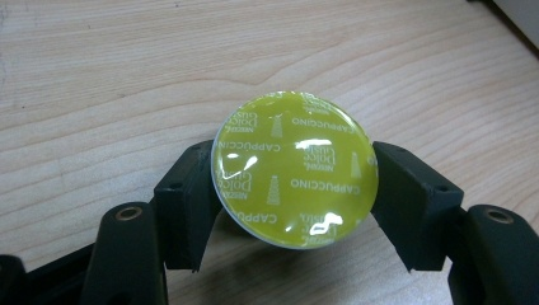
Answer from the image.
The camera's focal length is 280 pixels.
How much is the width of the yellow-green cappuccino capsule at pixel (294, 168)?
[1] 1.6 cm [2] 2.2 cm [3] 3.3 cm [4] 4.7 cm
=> 4
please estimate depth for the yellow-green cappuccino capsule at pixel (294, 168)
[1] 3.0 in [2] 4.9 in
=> 1
